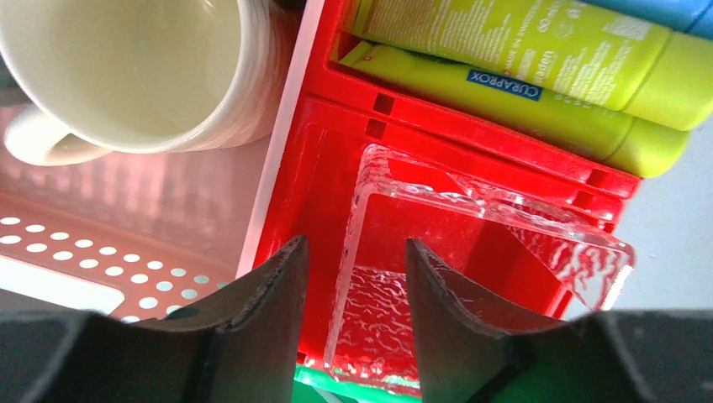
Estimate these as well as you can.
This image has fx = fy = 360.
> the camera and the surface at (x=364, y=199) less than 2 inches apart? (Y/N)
N.
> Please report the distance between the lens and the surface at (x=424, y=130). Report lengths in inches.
5.4 inches.
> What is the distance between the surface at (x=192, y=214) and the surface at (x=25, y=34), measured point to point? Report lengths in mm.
124 millimetres.
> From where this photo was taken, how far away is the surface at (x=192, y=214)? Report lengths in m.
0.232 metres.
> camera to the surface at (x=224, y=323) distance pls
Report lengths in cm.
6.6 centimetres.
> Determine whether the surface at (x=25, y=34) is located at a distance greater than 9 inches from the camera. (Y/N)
N.
